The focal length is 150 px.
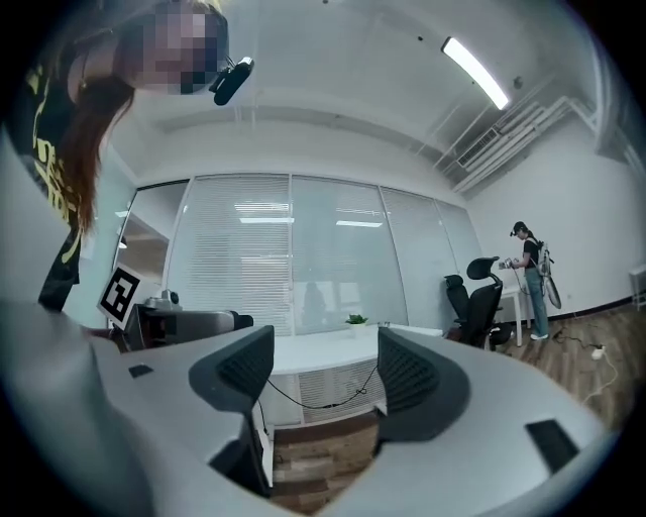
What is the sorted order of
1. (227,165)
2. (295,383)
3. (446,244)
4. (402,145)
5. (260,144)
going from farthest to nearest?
(402,145)
(446,244)
(260,144)
(227,165)
(295,383)

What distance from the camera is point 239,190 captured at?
4.434 feet

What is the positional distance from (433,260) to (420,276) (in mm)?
360

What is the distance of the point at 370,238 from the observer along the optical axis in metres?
1.517

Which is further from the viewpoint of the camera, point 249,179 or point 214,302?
point 249,179

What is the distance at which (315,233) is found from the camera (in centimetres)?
138.5

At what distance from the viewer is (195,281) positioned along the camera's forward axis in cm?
101.2

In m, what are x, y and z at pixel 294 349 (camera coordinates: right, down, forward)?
(-0.155, 0.510, 0.731)

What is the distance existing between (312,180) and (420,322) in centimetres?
192.8

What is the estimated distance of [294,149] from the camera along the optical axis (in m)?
1.682

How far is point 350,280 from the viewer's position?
132.6cm

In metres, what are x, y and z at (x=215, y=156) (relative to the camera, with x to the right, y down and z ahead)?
(-1.296, -1.190, 1.417)

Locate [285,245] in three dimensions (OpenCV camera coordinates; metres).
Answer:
(-0.326, -0.076, 1.280)

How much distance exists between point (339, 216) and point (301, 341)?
117.0cm

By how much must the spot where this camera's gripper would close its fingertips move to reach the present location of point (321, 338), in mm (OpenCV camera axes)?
(-4, 508, 834)

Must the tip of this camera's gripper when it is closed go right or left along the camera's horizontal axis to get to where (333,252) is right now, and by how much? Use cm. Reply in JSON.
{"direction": "right", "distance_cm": 10.1}

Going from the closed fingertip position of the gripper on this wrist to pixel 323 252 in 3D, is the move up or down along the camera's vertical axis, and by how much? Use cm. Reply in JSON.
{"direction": "up", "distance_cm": 6.9}

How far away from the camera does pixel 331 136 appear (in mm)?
1945

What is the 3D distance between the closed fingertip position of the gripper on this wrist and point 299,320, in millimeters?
1127

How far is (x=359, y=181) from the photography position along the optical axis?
67.90 inches

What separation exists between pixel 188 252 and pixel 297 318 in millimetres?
1088

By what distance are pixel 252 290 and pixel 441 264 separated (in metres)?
2.172

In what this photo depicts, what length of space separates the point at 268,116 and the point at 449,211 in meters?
3.333

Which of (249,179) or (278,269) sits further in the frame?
(249,179)

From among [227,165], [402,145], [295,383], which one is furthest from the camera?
[402,145]

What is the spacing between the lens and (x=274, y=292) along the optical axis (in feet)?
3.742

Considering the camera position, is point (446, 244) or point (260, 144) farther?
point (446, 244)
